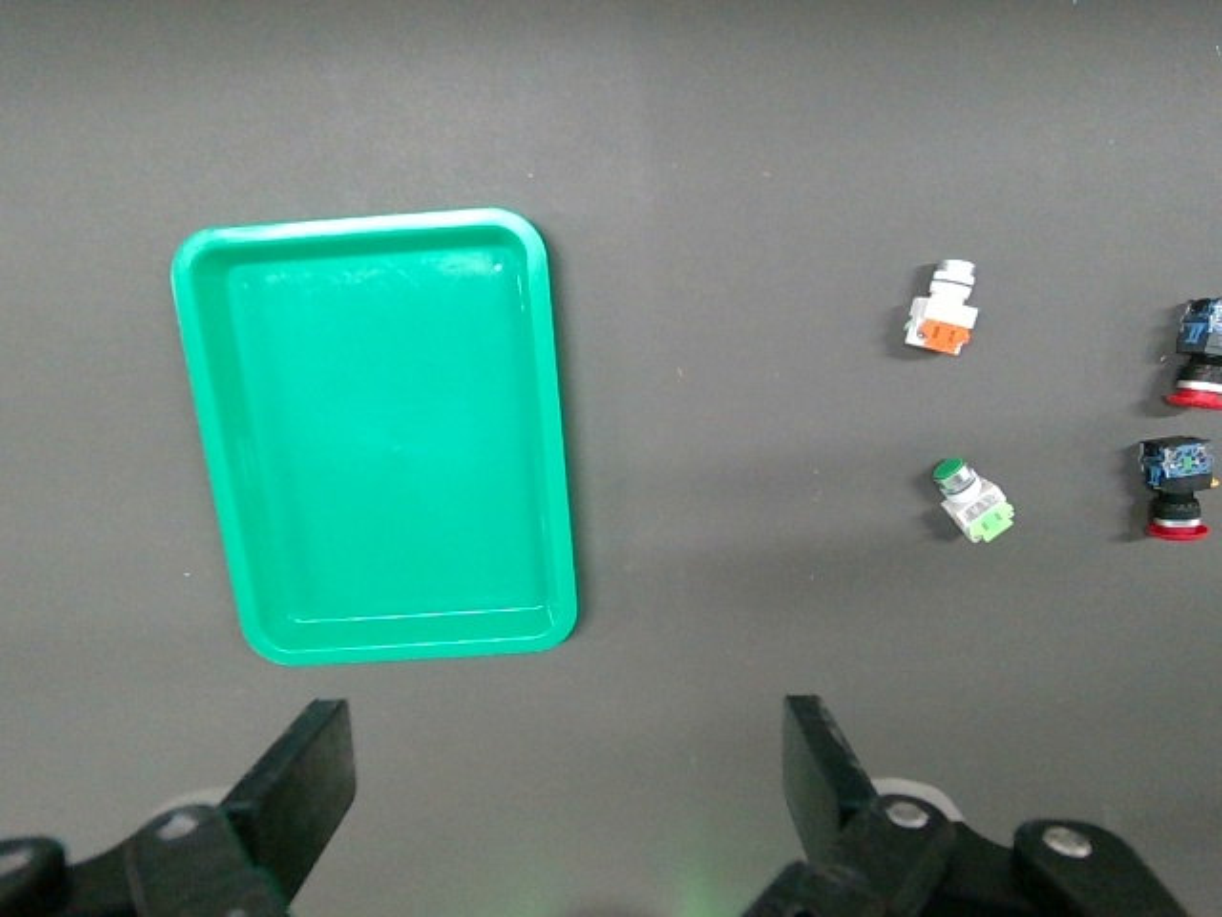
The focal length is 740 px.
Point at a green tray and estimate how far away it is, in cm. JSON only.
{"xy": [384, 440], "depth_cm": 56.8}
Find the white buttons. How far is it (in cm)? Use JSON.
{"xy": [946, 316], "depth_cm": 51.9}
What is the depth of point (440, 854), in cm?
65.8
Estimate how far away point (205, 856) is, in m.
0.098
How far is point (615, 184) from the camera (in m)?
0.526
